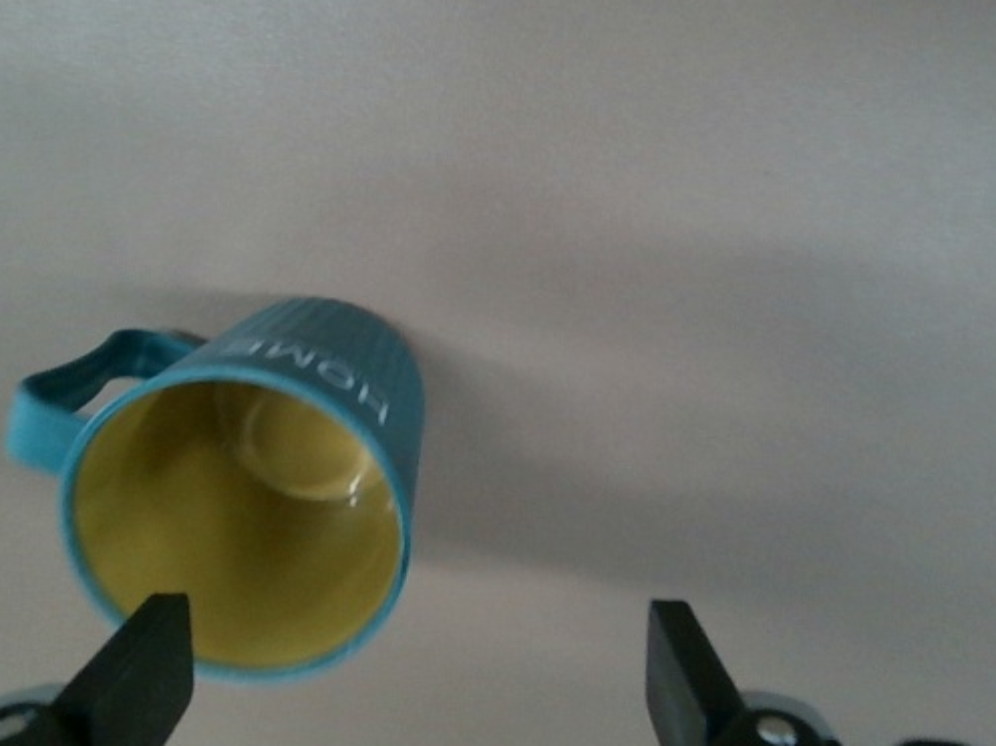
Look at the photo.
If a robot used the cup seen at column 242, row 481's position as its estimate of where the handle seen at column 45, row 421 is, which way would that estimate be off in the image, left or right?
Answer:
Right
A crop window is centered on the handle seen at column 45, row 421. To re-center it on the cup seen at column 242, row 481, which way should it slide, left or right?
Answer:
Right
